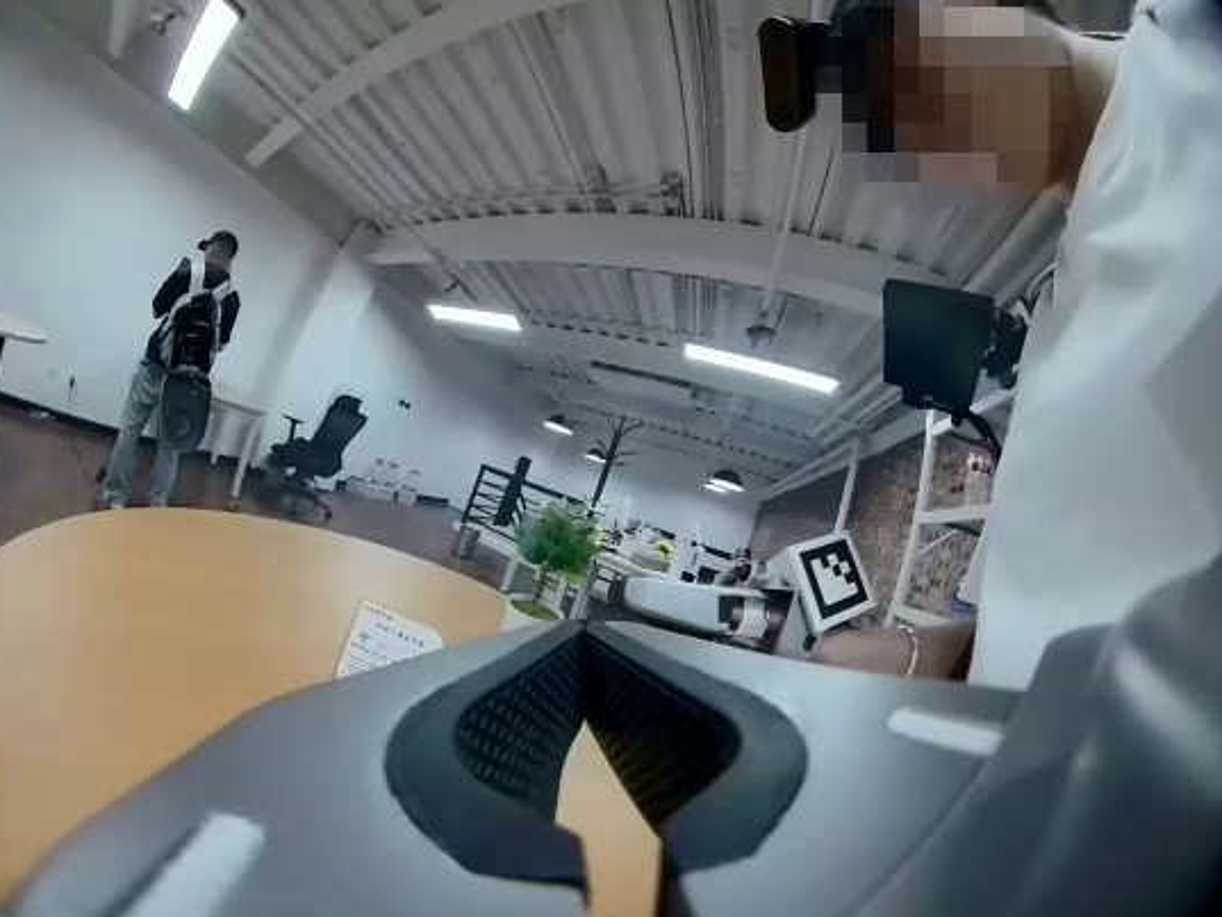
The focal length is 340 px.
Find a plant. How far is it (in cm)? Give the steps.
Pixel: (556, 538)
Edge pixels: (524, 560), (596, 541)
Size in pixels = √((596 − 524)² + (560 − 541)²) = 74 px
Actual size ≈ 13.4 cm
Distance from the camera = focal length × actual size ÷ size in pixels = 340 × 13.4 ÷ 74 = 61.6 cm
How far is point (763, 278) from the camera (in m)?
1.875
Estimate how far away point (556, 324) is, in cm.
436.1
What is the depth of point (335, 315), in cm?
320.4
